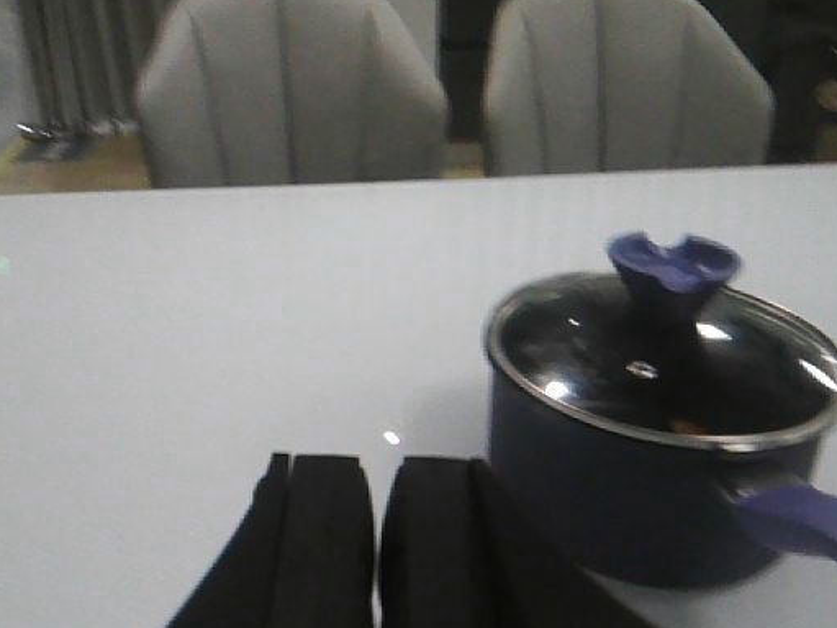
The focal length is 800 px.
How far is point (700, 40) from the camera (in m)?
1.316
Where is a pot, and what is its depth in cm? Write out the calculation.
Pixel: (651, 343)
Edge pixels: (682, 586), (730, 250)
Span in pixels = sqrt((730 - 682)^2 + (586 - 250)^2) = 339 px
Real span ≈ 15.4 cm
Depth = focal length * real span / span in pixels = 800 * 15.4 / 339 = 36.3 cm
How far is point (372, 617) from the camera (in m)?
0.085
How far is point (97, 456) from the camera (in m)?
0.463
